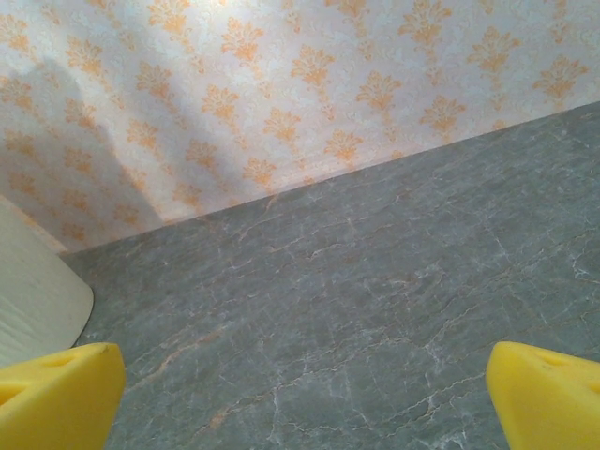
<question>I'd like the distance from the camera to the wallpapered wall located at (281, 93).</question>
<answer>50.2 centimeters</answer>
<question>is pixel (10, 260) nearer to camera compared to pixel (374, 294)
True or false?</question>
<answer>false</answer>
<question>distance camera pixel (367, 160)</question>
<answer>55.3 centimeters</answer>
<question>Which is the more faraway one, pixel (449, 87) or pixel (201, 361)?</question>
<answer>pixel (449, 87)</answer>
<question>whats closer to the camera pixel (74, 183) or pixel (478, 173)</question>
<answer>pixel (478, 173)</answer>
